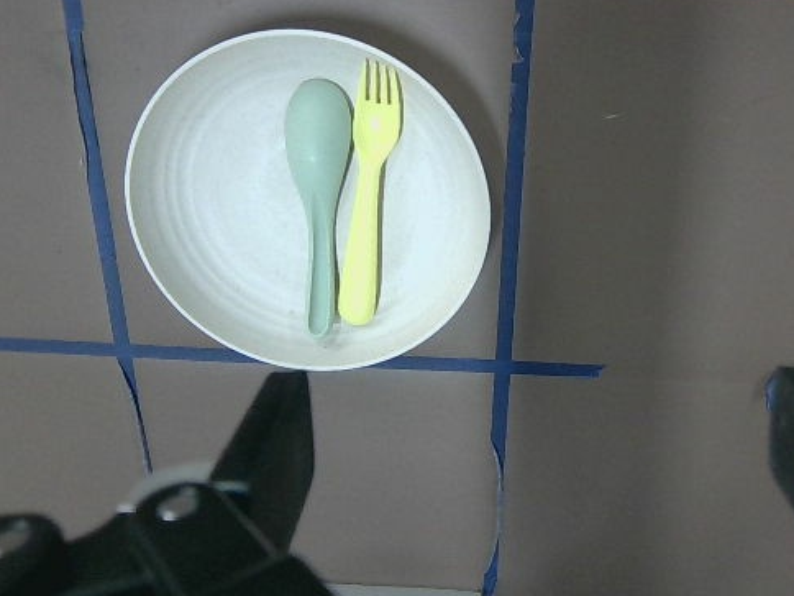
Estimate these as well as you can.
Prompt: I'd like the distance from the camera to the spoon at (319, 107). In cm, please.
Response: 41.2

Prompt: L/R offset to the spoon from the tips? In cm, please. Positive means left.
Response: +10.6

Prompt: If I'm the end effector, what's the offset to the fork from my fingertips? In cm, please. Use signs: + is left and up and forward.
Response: (+7.4, +3.6, +26.3)

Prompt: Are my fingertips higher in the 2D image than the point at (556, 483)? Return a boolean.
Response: True

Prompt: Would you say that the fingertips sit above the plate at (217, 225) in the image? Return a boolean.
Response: False

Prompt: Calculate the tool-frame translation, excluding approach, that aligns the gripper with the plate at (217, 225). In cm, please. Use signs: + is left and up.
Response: (+17.3, -3.6)

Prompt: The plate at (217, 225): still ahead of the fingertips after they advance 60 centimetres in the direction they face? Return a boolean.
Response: False

